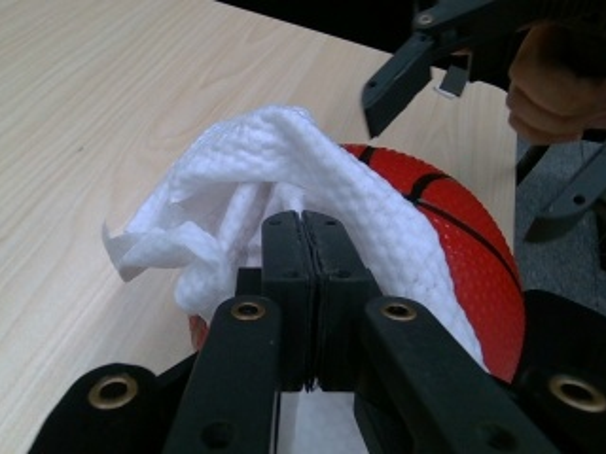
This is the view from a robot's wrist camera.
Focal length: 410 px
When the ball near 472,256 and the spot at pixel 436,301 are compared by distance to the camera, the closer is the spot at pixel 436,301.
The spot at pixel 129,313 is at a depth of 214 mm.
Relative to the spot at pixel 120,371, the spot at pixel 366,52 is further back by 352 mm.
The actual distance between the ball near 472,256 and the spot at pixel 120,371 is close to 95 mm.
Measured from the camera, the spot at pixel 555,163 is 1408 mm away.
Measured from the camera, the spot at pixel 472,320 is 106 mm away.
